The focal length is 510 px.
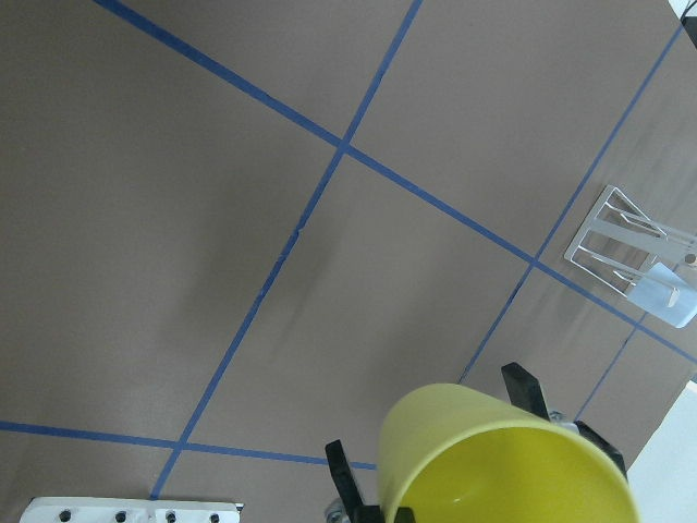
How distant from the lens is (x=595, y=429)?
3.643 feet

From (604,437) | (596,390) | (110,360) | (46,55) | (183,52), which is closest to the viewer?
(46,55)

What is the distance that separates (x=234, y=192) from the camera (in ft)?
1.660

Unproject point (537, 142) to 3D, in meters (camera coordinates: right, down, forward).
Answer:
(0.253, -0.164, 0.680)

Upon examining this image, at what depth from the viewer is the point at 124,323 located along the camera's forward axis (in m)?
0.504

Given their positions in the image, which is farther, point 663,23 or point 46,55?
point 663,23

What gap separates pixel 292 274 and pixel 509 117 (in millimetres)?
337

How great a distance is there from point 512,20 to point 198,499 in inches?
27.36

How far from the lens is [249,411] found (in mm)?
625

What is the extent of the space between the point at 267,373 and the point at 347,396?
138 millimetres

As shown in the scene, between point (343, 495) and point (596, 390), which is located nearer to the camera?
point (343, 495)

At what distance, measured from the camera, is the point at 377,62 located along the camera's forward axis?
524 mm

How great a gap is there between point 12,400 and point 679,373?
1335mm

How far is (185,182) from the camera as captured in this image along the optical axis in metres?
0.479

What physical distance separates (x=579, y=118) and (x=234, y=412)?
602mm

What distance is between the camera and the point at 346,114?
20.92 inches

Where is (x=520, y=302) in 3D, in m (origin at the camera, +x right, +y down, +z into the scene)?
(0.270, 0.060, 0.800)

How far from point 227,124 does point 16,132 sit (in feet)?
0.556

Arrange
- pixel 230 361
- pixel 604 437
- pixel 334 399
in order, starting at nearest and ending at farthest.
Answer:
pixel 230 361
pixel 334 399
pixel 604 437

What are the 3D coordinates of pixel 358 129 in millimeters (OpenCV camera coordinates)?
(10, -145, 544)

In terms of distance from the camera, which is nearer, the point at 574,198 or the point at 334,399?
the point at 334,399

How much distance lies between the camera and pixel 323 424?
0.696 m

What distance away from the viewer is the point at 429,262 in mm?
671
